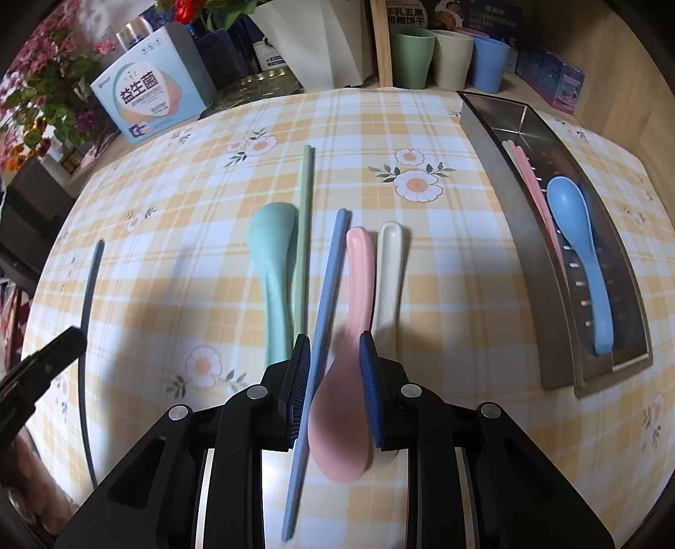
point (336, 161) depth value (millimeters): 217
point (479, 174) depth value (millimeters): 189
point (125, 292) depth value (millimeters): 195
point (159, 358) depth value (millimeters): 160
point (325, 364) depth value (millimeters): 143
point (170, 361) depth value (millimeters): 157
